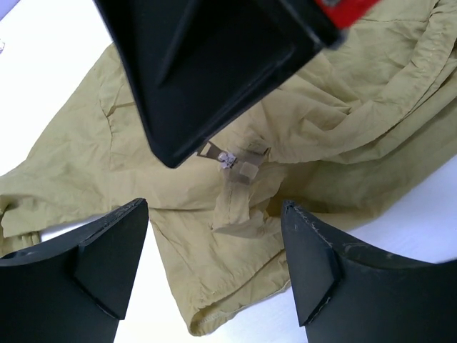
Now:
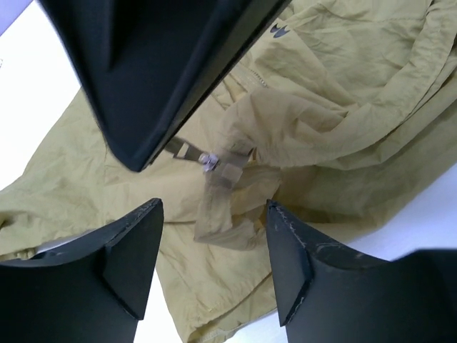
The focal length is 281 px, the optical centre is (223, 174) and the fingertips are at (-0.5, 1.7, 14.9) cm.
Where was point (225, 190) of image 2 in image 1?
[243, 186]
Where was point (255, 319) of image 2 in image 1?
[256, 301]
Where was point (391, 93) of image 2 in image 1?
[392, 92]
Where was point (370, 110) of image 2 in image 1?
[372, 107]
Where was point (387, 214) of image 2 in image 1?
[383, 205]
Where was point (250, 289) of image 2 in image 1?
[252, 273]
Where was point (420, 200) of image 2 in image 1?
[415, 194]
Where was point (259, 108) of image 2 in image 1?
[269, 110]
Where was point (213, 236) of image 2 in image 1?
[230, 227]
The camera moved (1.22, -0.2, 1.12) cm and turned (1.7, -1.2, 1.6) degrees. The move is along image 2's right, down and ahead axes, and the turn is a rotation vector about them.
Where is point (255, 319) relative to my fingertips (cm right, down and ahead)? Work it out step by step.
In image 1: (256, 301)
Lens distortion: small
Without the rotation = (256, 301) rotated by (-1.7, 1.2, -1.6) degrees = (266, 310)
Shift in x = 266 - 255 = 11 px
Pixels from centre = 266 - 223 = 43 px
Depth = (focal length * move right - pixels from centre * move ahead) / shift = (281 * 1.22 - 43 * 1.12) / 11 = (342.82 - 48.16) / 11 = 294.66 / 11 = 26.8 cm
Right of the camera ~ 3.2 cm
Down from the camera ~ 13.9 cm
Offset = (right, down, depth) - fingertips = (3.2, 13.9, 26.8) - (-0.5, 1.7, 14.9) = (3.7, 12.2, 11.9) cm
Between the fingers? no
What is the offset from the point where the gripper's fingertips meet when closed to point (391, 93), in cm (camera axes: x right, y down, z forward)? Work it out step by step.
In image 1: (392, 92)
Lens distortion: small
Without the rotation = (392, 92) rotated by (-1.7, 1.2, -1.6) degrees = (396, 95)
Shift in x = 396 - 391 = 5 px, too small to triangulate
Depth by eye ~ 25.3 cm
Right of the camera ~ 15.4 cm
Down from the camera ~ -7.3 cm
Offset = (right, down, depth) - fingertips = (15.4, -7.3, 25.3) - (-0.5, 1.7, 14.9) = (15.9, -9.0, 10.4) cm
Between the fingers? no
